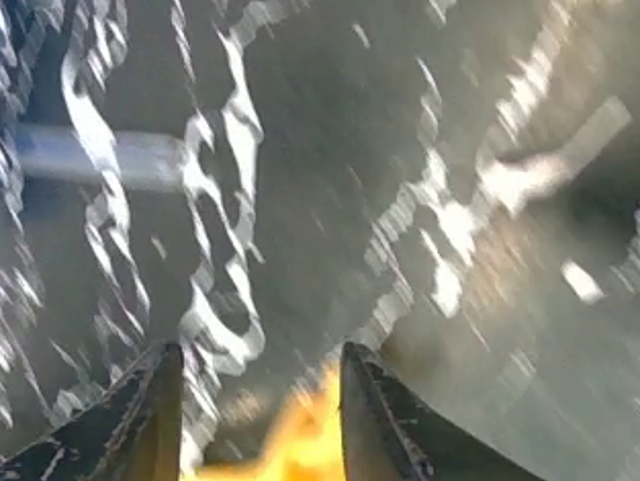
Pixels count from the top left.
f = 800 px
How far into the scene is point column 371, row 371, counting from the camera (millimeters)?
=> 124
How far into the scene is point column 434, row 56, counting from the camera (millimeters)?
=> 184
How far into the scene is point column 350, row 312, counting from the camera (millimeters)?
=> 217
